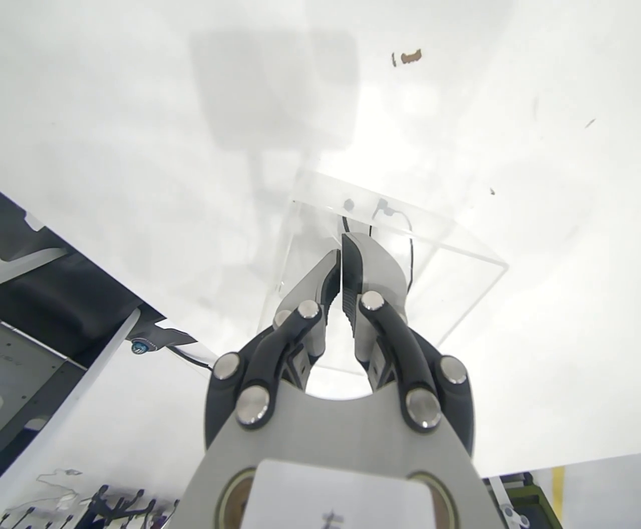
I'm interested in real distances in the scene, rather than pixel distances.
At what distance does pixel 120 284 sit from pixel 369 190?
0.61m

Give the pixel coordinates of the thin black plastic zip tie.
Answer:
(412, 260)

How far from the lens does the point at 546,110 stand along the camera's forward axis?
10.2 cm

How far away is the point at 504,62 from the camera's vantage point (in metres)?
0.09

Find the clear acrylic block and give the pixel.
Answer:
(451, 290)

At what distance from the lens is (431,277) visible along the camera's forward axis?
0.15m

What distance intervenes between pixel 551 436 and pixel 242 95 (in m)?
0.44

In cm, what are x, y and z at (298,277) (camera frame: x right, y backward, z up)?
(-2.8, -15.1, -2.0)

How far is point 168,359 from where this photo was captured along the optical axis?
116.7 cm

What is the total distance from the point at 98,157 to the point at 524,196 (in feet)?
0.74

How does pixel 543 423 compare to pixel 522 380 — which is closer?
pixel 522 380

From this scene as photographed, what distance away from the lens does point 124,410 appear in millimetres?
1426

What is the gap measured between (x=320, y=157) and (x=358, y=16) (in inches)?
2.12

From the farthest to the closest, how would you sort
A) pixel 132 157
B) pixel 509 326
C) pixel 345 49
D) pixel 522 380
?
pixel 522 380
pixel 509 326
pixel 132 157
pixel 345 49

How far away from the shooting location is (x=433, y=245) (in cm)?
13.8

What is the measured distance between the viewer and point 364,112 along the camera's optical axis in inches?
4.05

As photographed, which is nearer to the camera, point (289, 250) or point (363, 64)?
point (363, 64)

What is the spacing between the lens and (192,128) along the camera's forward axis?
0.11 metres

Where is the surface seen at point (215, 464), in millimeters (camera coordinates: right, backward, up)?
(-27, -49, -48)
